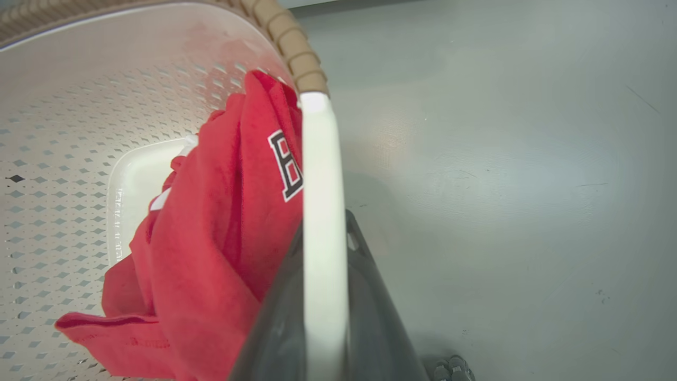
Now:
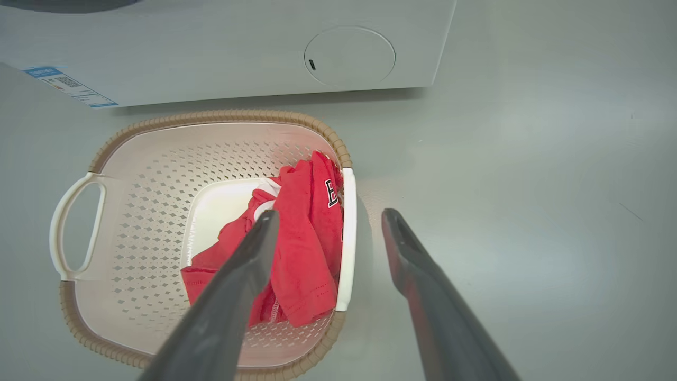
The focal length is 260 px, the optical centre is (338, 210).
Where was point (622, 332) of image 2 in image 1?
[617, 219]
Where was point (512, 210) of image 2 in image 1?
[535, 120]
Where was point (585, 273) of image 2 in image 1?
[593, 173]
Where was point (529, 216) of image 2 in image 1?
[550, 124]
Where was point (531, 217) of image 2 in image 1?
[552, 125]
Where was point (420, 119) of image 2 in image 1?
[455, 33]
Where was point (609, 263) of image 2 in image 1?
[616, 164]
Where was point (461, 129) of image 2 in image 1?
[495, 42]
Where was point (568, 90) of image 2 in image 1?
out of view
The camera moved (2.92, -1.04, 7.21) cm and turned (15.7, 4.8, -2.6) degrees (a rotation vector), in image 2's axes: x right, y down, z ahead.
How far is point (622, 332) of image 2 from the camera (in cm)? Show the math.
Match in image 1: (617, 219)
Lens distortion: too large to triangulate
Depth ≈ 24.9 cm
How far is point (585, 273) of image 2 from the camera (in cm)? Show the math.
Match in image 1: (593, 173)
Lens distortion: too large to triangulate
Depth ≈ 27.3 cm
